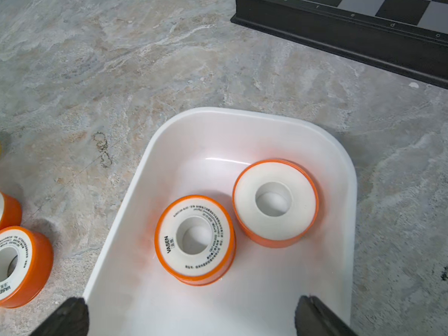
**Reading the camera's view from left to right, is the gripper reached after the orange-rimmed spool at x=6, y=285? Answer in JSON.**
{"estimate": "yes"}

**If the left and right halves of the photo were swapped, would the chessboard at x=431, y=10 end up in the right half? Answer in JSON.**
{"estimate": "no"}

